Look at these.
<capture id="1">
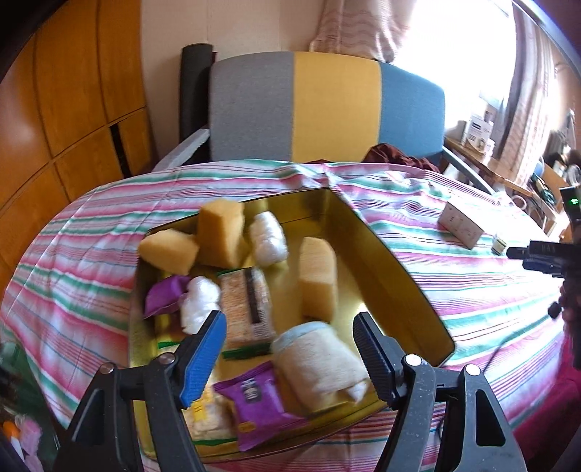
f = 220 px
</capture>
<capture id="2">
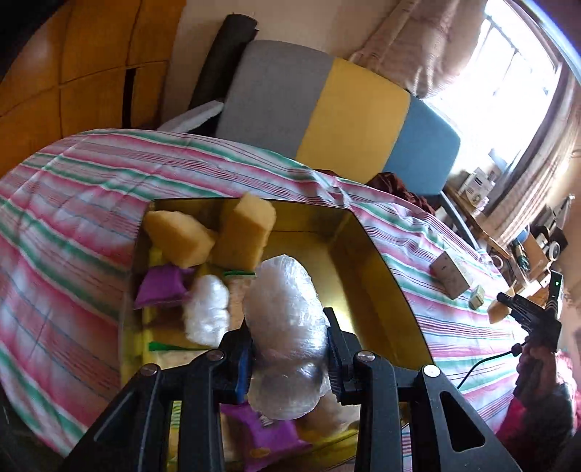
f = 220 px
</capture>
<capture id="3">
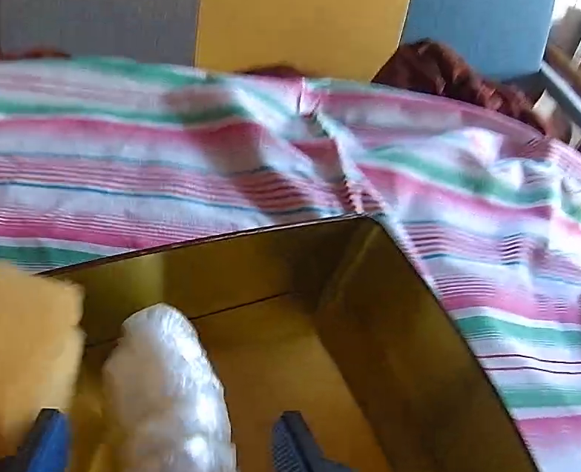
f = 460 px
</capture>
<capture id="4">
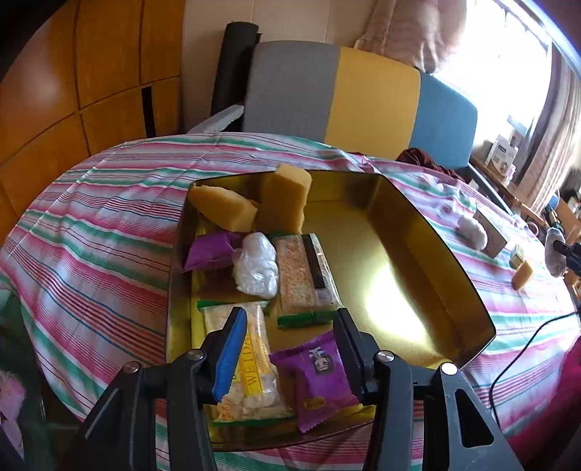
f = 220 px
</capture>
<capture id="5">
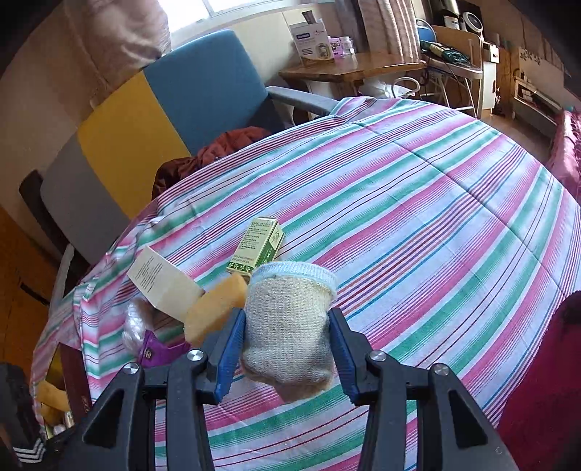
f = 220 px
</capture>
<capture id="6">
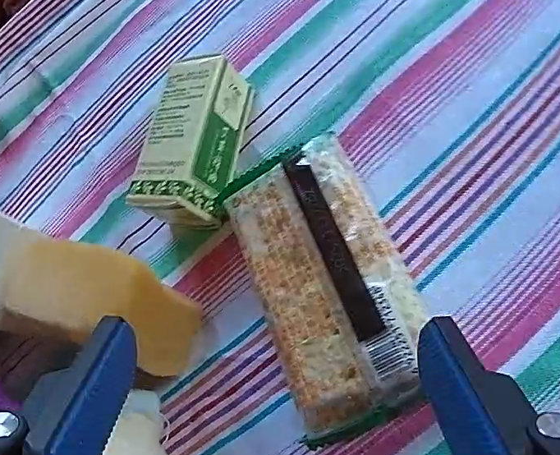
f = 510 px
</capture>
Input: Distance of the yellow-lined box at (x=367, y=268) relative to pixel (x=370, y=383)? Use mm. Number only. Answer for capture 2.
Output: 241
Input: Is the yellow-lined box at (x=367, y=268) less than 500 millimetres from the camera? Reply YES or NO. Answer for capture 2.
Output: YES
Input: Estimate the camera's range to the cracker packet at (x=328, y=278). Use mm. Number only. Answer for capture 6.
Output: 165
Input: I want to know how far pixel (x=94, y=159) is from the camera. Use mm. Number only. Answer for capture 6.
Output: 271
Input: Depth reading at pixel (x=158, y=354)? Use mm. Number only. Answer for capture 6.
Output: 178
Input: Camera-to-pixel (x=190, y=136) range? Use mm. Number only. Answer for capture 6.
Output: 201
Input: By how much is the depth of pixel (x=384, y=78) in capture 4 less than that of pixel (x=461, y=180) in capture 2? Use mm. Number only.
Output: 484
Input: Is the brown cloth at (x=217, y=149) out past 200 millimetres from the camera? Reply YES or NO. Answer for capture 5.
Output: YES
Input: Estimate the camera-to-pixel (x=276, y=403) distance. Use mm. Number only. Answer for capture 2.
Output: 83
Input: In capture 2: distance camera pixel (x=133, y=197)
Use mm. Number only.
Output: 273
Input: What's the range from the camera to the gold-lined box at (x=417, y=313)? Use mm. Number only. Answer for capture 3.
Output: 190
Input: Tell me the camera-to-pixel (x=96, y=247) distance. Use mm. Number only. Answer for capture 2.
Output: 203
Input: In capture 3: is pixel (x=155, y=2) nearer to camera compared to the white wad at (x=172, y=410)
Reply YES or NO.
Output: NO
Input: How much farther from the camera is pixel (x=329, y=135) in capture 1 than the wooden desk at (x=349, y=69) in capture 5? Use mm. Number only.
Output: 274
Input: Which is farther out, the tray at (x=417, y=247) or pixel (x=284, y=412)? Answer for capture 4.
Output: tray at (x=417, y=247)
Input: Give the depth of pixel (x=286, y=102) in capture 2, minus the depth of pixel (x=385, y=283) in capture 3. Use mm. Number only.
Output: 559
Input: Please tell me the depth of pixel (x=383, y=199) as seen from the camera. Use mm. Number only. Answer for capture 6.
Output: 187
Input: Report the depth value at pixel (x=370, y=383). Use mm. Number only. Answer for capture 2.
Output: 61
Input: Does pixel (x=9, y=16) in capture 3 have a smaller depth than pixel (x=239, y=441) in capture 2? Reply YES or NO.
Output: NO
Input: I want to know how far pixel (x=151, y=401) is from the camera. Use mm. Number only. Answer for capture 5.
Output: 62
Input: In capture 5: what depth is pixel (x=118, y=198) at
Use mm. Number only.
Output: 708
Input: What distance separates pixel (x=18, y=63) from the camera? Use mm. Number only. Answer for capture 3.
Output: 294
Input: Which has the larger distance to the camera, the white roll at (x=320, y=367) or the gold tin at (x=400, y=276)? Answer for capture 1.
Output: gold tin
